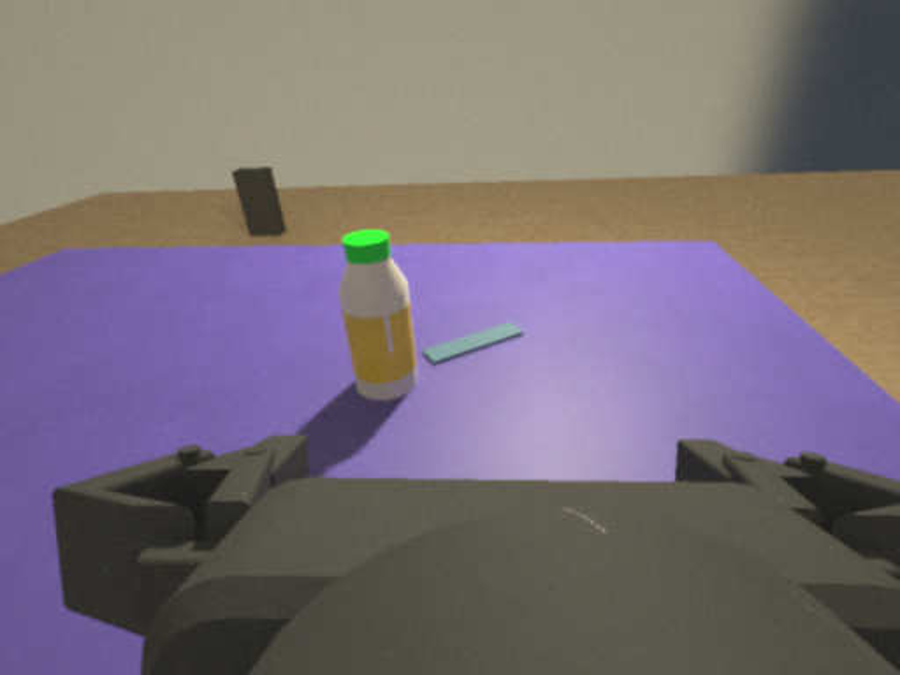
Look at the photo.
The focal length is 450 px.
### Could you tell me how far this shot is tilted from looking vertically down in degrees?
59°

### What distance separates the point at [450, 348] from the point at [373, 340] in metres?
0.093 m

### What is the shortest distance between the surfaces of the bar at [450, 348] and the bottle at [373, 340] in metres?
0.017 m

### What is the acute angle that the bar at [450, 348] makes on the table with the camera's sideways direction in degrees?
28°

